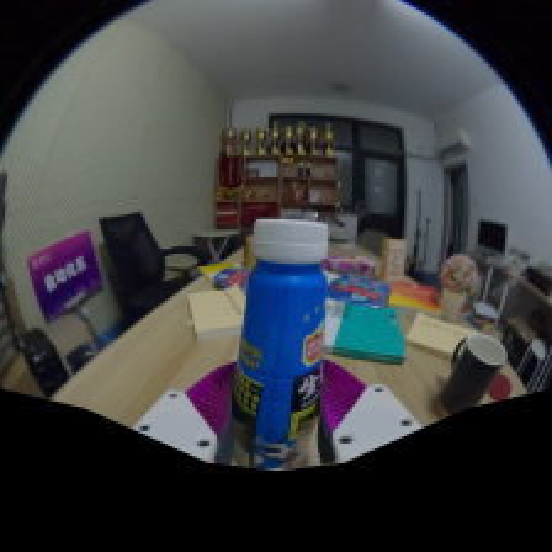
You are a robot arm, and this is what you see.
Prompt: What's the camera's distance to the blue bottle at x=287, y=346, in m? A rough figure will do. Just the number.
Response: 0.1

Prompt: How much distance separates the camera from the teal book at x=370, y=331, in m? A rough figure will do. Just the number.
Response: 0.4

Prompt: For the log: distance between the teal book at x=370, y=331 and the blue bottle at x=287, y=346, in m? A rough figure will do. Just the number.
Response: 0.3

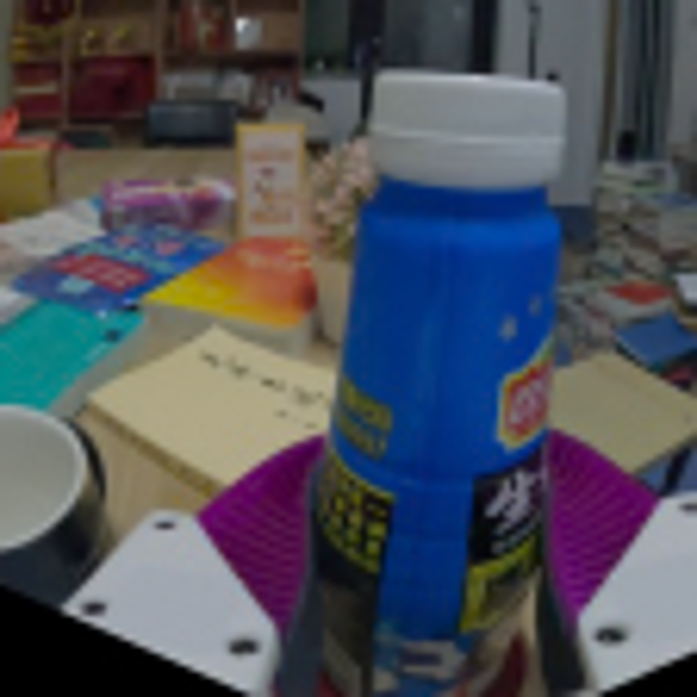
Prompt: What's the camera's distance to the blue bottle at x=444, y=401, in m? A rough figure will do. Just the number.
Response: 0.1

Prompt: How much distance separates the camera from the spot at pixel x=569, y=71, in m? A rough figure will do. Just the number.
Response: 3.3

Prompt: For the log: distance between the spot at pixel x=208, y=339 and the blue bottle at x=444, y=401, in m? A rough figure will do. Just the number.
Response: 0.4

